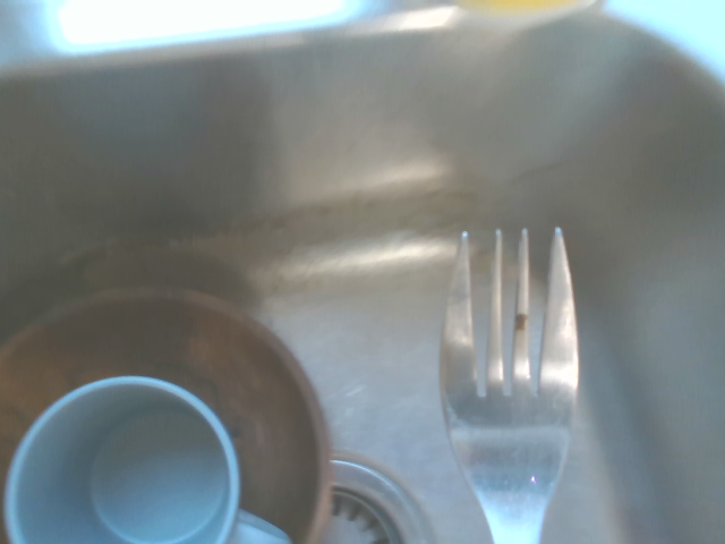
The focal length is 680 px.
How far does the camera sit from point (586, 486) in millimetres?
386

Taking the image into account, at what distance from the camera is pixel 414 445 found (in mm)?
398

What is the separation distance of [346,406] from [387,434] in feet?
0.096

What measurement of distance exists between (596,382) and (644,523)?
0.078 meters

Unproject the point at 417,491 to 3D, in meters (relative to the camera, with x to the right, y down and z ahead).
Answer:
(0.030, 0.128, 0.391)

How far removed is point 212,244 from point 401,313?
12.4 centimetres

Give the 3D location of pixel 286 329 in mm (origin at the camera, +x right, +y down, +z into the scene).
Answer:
(-47, 39, 416)

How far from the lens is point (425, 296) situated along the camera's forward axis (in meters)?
0.423

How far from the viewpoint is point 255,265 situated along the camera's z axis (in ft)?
1.390

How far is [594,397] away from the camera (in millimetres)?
400

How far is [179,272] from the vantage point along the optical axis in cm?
42.1

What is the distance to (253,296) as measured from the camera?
420mm

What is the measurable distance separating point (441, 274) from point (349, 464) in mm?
126

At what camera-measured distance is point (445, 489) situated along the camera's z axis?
392 mm

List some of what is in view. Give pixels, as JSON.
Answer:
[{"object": "drain", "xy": [369, 498]}]
